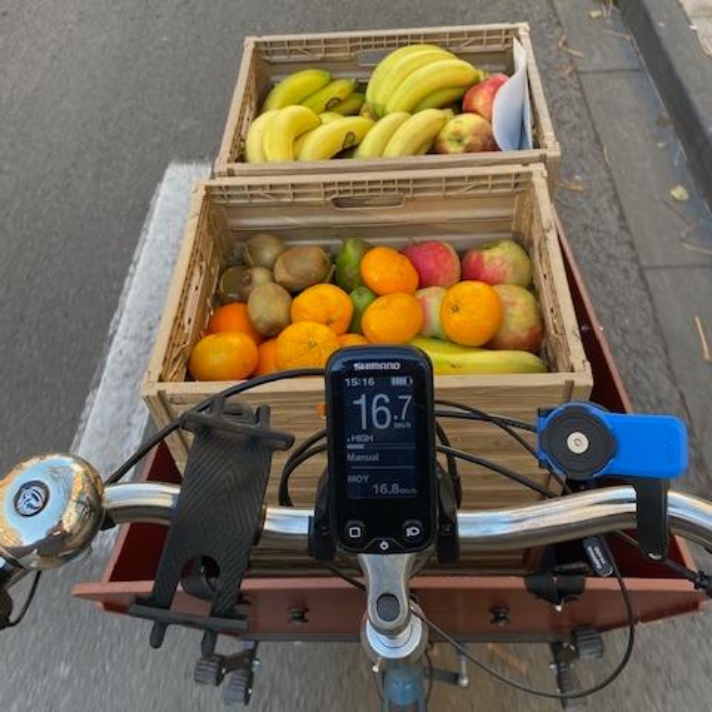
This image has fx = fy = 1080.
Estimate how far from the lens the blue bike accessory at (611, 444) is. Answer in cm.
about 60.9cm
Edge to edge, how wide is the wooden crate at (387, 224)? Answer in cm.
about 37.9cm
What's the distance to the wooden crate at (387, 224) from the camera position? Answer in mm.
about 1055mm
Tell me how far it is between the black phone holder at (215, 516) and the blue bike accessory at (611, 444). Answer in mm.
about 229mm
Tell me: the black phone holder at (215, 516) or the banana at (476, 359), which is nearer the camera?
the black phone holder
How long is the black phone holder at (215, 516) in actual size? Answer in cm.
about 14.8cm
